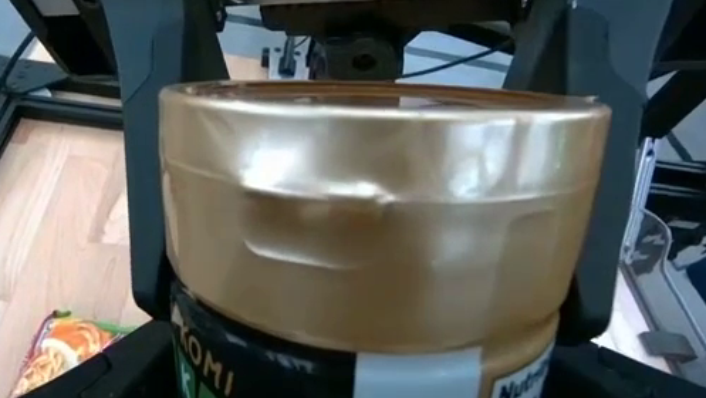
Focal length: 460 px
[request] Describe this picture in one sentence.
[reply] A dark robotic gripper is around a shiny gold container with a dark label, above a light wood surface with a colorful food packet lying on it.
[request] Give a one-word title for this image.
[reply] Grasp
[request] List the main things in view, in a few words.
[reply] Gold-topped container, black gripper, food packet, wooden surface
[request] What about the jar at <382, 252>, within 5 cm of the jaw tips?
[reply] No.
